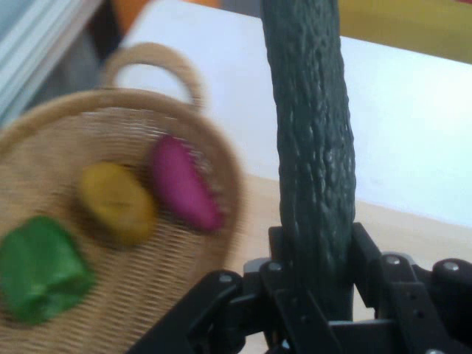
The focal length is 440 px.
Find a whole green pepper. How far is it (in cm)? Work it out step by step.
Position in the image: (46, 278)
Opposite edges: (13, 230), (62, 311)
Size in pixels = √((62 − 13)² + (311 − 230)²) = 95 px
True size ≈ 8.2 cm
Distance = focal length × true size ÷ size in pixels = 440 × 8.2 ÷ 95 = 38.0 cm
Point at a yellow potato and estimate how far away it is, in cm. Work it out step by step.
Position in the image: (110, 192)
Opposite edges: (88, 166), (149, 236)
Size in pixels = √((149 − 88)² + (236 − 166)²) = 93 px
True size ≈ 8.5 cm
Distance = focal length × true size ÷ size in pixels = 440 × 8.5 ÷ 93 = 40.2 cm
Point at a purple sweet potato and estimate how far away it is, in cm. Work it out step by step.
Position in the image: (181, 188)
Opposite edges: (157, 143), (203, 230)
Size in pixels = √((203 − 157)² + (230 − 143)²) = 98 px
True size ≈ 10.0 cm
Distance = focal length × true size ÷ size in pixels = 440 × 10.0 ÷ 98 = 44.9 cm
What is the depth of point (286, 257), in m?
0.158
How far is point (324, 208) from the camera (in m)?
0.156
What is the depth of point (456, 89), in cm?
55.4
